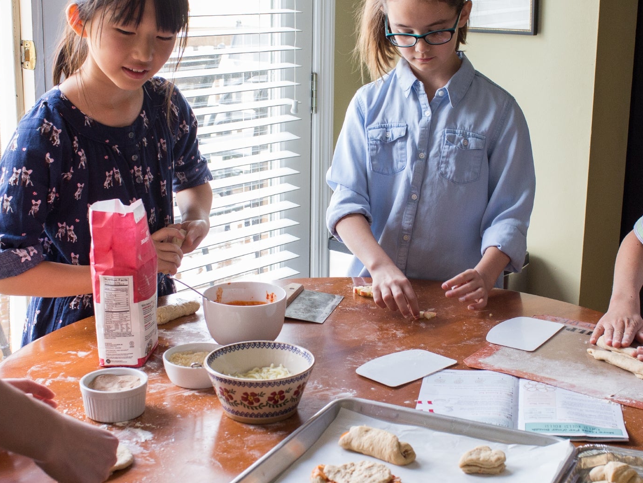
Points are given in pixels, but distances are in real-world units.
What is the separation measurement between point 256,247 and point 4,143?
90 cm

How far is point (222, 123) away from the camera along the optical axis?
2779mm

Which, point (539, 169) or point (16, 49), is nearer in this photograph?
point (16, 49)

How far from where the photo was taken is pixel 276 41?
2939 millimetres

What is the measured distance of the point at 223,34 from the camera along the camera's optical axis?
2.66m

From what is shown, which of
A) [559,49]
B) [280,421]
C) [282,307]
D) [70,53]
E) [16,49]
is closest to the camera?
[280,421]

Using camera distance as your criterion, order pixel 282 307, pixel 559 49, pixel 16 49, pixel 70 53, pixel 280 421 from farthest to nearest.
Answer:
pixel 559 49, pixel 16 49, pixel 70 53, pixel 282 307, pixel 280 421

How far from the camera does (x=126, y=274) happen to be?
49.9 inches

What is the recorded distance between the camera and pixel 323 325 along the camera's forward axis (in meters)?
1.53

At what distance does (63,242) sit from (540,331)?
3.01 feet

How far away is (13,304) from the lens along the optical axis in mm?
2511

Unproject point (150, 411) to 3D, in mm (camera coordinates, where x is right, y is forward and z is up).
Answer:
(-243, 1202, -241)

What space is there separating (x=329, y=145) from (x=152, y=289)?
183cm

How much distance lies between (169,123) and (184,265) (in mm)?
959

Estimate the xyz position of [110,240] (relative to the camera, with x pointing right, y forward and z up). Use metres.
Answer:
(-0.31, 1.25, 0.00)

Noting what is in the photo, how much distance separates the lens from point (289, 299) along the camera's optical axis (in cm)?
164

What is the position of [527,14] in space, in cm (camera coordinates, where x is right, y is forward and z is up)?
(70, 278, 77)

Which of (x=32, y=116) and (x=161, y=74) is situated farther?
(x=161, y=74)

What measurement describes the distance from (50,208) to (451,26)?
918mm

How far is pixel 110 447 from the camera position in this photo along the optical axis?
861mm

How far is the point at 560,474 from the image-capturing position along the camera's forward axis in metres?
0.99

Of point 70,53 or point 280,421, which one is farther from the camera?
point 70,53

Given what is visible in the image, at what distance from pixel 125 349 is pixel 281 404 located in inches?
12.1
